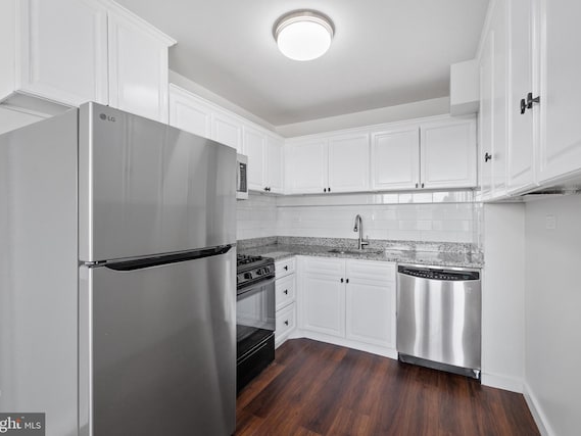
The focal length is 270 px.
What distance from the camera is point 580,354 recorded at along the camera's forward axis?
1.24 meters

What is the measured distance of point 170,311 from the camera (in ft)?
3.99

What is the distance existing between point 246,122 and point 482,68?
2032 millimetres

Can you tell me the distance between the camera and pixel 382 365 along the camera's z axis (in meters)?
2.43

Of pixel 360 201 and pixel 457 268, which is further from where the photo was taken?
pixel 360 201

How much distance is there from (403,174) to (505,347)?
1.71 metres

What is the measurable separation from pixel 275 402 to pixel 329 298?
114 cm

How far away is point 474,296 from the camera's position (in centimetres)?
215

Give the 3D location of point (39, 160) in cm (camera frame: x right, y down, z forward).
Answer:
(-101, -23, 114)

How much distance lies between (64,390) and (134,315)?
1.15 feet

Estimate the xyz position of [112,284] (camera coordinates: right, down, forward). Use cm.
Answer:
(-64, 24, 102)

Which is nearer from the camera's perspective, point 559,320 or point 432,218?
point 559,320

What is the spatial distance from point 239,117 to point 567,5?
7.83 ft

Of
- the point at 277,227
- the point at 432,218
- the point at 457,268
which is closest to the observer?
the point at 457,268

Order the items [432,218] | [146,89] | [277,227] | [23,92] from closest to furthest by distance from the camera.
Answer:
[23,92]
[146,89]
[432,218]
[277,227]

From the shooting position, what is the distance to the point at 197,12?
172cm

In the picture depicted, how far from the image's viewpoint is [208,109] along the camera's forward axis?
2.36 meters

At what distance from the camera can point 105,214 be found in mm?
996

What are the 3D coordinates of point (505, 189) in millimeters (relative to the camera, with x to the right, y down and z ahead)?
(1090, -144, 1326)

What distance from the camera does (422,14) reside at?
5.51 ft

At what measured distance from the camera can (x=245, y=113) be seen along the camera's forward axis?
335 centimetres

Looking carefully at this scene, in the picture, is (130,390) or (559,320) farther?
(559,320)

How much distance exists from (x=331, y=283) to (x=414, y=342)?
3.01 feet
